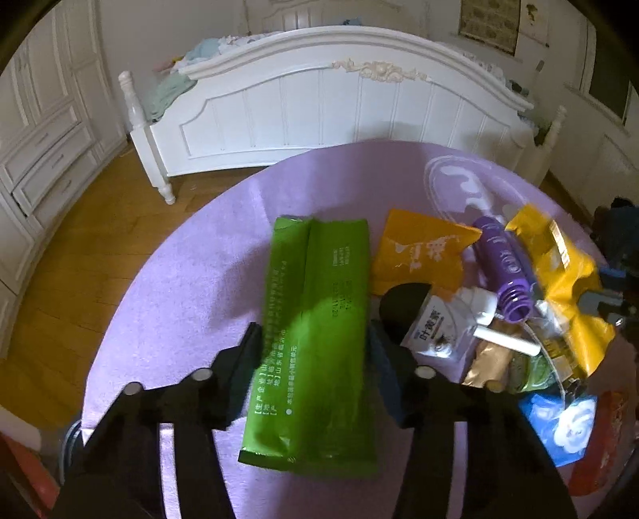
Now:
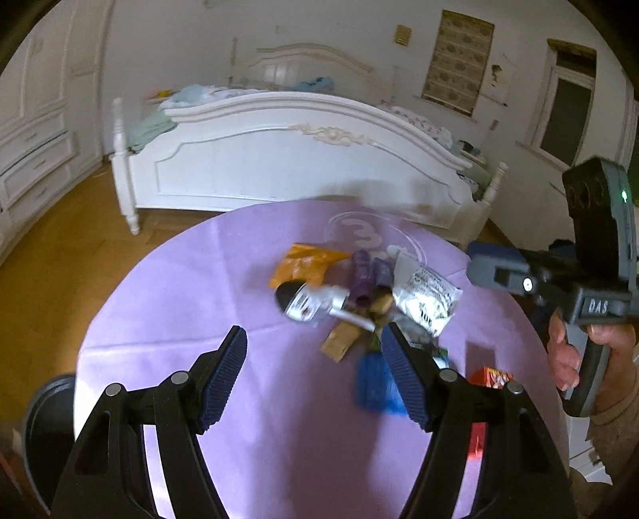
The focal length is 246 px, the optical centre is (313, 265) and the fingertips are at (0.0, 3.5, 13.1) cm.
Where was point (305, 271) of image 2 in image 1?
[434, 267]
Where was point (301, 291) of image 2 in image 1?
[429, 305]
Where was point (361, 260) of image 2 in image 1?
[495, 236]
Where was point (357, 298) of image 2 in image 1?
[515, 310]
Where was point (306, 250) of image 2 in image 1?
[416, 223]
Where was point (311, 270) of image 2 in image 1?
[443, 265]
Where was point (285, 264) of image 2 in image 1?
[393, 252]
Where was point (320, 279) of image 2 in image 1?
[456, 279]
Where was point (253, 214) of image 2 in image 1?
[314, 163]
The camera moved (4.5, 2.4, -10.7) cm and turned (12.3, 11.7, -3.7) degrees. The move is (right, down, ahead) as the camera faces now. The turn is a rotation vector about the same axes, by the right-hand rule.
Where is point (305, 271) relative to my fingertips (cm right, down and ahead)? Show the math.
Same point in image 1: (434, 267)
Lens distortion: small
With the camera's turn undone = (434, 267) rotated by (-12.3, -11.7, 3.7) degrees = (377, 325)
Shift in x = 377 − 305 = 72 px
Pixels from centre = 377 − 313 = 64 px
Depth = (focal length × move right − pixels from centre × move ahead) / shift = (246 × 4.5 − 64 × (-10.7)) / 72 = (1107 − (-684.8)) / 72 = 1791.8 / 72 = 24.9 cm
Right of the camera = (x − centre x) × depth / focal length = (305 − 313) × 24.9 / 246 = -0.8 cm
Down from the camera = (y − centre y) × depth / focal length = (271 − 265) × 24.9 / 246 = 0.6 cm
From the fingertips = (right, down, depth) − fingertips = (-0.8, 0.6, 24.9) − (0.0, 3.5, 13.1) = (-0.8, -2.9, 11.8) cm
Between the fingers? no
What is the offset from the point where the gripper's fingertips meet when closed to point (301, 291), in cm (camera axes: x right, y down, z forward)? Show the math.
Same point in image 1: (429, 305)
Lens distortion: too large to triangulate
Estimated depth ≈ 22.3 cm
Right of the camera = (x − centre x) × depth / focal length = (301 − 313) × 22.3 / 246 = -1.1 cm
Down from the camera = (y − centre y) × depth / focal length = (291 − 265) × 22.3 / 246 = 2.4 cm
From the fingertips = (right, down, depth) − fingertips = (-1.1, 2.4, 22.3) − (0.0, 3.5, 13.1) = (-1.1, -1.1, 9.2) cm
Between the fingers? no
